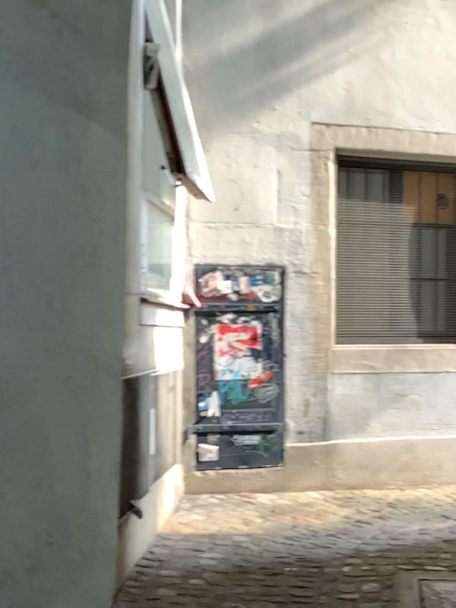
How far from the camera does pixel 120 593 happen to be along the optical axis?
3588mm

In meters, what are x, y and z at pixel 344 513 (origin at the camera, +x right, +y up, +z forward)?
(0.66, -1.19, 4.76)

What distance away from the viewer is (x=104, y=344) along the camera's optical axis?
3.39 metres

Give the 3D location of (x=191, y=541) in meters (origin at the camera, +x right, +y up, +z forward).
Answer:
(-0.18, -1.20, 4.28)

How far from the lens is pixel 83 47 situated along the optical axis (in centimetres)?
310

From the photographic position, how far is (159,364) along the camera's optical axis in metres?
4.60

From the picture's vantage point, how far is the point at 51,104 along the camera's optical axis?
2.86 m

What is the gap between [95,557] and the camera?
3.28 meters

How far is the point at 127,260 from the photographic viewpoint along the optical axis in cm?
379

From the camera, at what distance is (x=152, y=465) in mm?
4309

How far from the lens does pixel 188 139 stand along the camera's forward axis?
15.0ft
